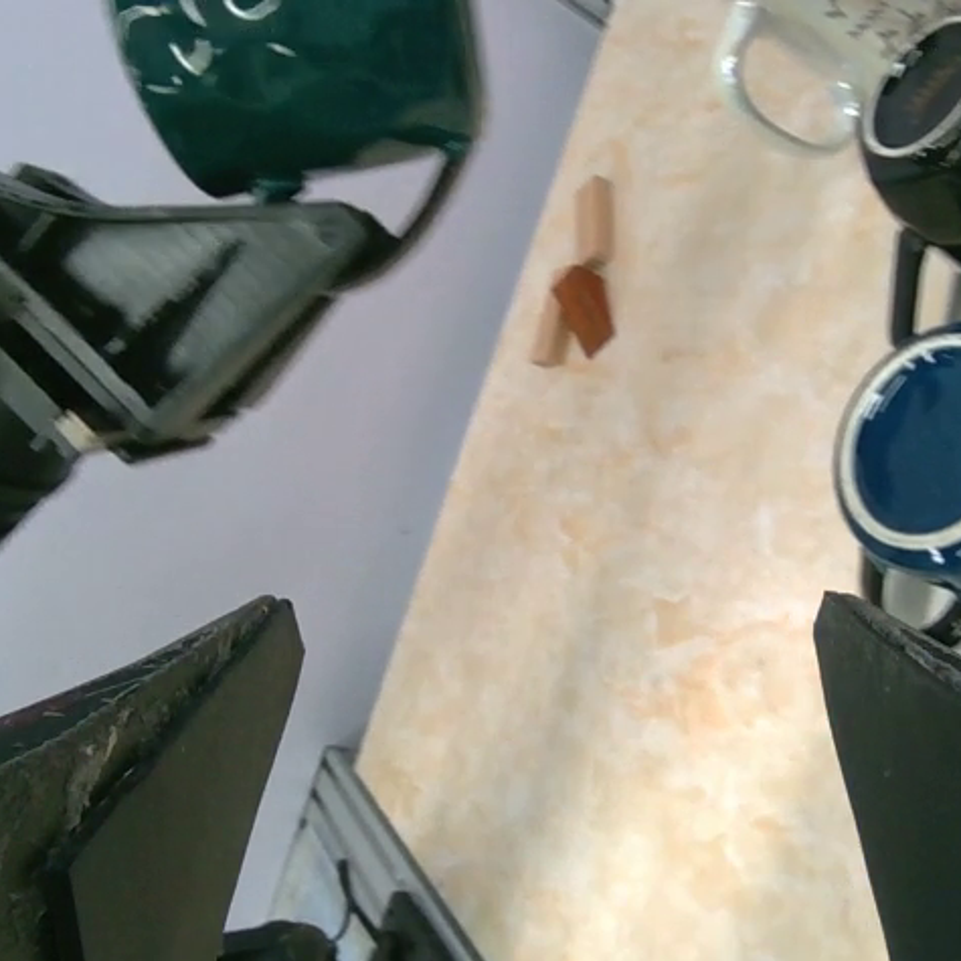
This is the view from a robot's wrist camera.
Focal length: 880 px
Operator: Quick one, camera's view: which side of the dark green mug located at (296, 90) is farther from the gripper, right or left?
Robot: left
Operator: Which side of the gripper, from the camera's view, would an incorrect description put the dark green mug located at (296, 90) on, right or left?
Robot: right
